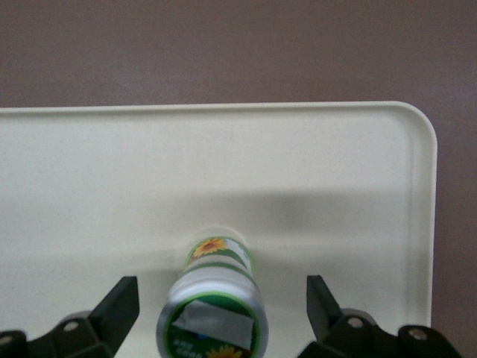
How deep is the flat cream-beige plastic tray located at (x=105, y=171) relative to the fingertips, in the gripper's pointing direction?
(a) 6.3 cm (b) 12.5 cm (c) 3.2 cm
Answer:
a
Side of the flat cream-beige plastic tray with respect to the end effector: left or right?
(a) right (b) left
Answer:
b
from the fingertips, is the small cylindrical green gum bottle under 4 cm away
(a) Yes (b) No
Answer:
a
